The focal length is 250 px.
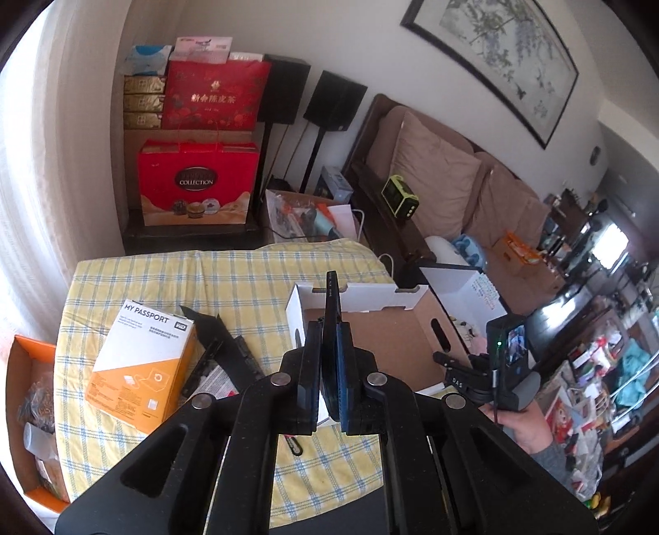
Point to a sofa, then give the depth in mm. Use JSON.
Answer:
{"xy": [445, 177], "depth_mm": 1026}

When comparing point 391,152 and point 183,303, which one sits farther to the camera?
point 391,152

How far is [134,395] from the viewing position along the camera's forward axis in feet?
0.58

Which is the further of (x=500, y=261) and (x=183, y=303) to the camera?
(x=500, y=261)

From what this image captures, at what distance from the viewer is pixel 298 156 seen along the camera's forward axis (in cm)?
106.3

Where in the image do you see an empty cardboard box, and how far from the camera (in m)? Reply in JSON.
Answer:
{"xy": [391, 329], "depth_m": 0.410}

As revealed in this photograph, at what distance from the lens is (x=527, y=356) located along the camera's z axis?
0.799 ft

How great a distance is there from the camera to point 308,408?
69 mm

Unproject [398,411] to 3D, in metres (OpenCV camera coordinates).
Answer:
(0.020, 0.042, 0.062)

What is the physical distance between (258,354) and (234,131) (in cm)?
59.7

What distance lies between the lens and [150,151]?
1.502 feet

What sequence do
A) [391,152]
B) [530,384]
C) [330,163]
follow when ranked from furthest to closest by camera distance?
[330,163]
[391,152]
[530,384]

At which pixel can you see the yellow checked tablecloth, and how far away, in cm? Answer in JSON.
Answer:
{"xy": [231, 280], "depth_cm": 37.5}

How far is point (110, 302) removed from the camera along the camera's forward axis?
0.26 meters

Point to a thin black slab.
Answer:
(333,288)

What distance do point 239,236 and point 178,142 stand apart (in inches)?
13.01

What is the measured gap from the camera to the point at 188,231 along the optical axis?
650 millimetres

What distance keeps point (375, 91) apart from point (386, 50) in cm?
22.1

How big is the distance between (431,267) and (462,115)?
1147mm

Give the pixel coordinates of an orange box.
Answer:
(25, 371)

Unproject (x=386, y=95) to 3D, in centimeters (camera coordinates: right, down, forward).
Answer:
(27.5, -79.2, 97.1)

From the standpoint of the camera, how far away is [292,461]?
22.0cm
